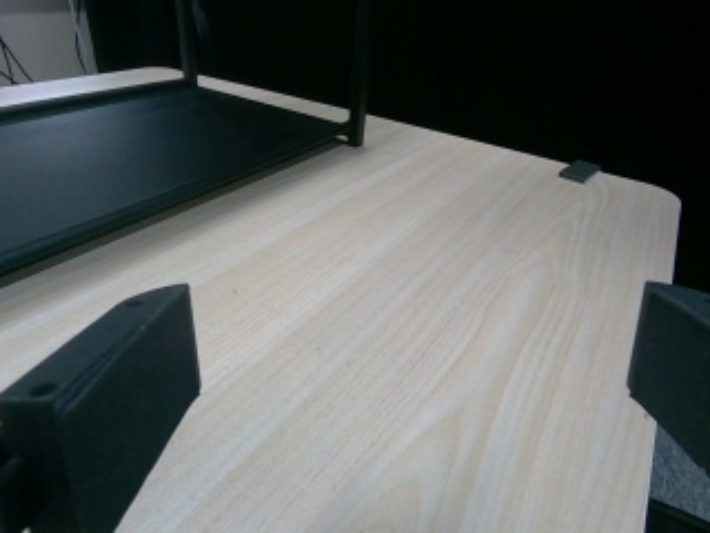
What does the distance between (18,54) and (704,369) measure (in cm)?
184.1

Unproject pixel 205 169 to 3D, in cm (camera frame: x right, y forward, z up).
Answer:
(-9.5, 31.2, 6.2)

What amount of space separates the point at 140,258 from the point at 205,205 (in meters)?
0.062

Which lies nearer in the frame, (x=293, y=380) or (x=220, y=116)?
(x=293, y=380)

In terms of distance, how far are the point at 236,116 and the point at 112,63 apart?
3.420ft

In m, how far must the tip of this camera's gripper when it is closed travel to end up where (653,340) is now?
0.049

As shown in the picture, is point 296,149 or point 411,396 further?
point 296,149

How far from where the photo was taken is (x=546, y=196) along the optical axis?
12.86 inches

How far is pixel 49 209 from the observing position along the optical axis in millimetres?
256

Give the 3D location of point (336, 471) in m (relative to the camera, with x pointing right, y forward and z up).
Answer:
(-0.005, 0.144, -0.062)

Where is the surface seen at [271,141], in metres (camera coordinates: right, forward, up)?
(-0.062, 0.365, 0.094)

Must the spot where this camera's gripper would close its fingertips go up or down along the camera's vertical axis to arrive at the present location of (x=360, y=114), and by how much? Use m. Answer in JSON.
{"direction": "up", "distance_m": 0.126}

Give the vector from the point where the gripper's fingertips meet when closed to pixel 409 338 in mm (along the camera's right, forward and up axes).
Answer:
(8, 81, -22)

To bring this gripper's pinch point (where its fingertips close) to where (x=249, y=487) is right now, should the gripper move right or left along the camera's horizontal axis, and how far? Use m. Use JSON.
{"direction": "left", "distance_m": 0.045}

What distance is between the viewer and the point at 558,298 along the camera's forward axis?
22.3 centimetres

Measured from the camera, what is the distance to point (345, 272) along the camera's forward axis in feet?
0.766

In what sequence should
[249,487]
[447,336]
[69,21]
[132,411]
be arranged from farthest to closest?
[69,21] → [447,336] → [249,487] → [132,411]

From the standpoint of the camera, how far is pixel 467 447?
153 mm

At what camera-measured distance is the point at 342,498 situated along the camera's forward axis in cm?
13.7

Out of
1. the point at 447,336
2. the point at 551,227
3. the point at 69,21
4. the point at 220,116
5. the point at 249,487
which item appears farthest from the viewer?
the point at 69,21

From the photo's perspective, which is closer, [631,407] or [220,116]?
[631,407]

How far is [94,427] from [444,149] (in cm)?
37.4

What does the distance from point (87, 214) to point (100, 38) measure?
1207 millimetres

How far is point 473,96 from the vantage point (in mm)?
615

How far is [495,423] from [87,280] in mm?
182

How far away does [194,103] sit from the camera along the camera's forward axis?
1.447 ft

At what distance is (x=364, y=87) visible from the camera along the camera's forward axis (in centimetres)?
36.4
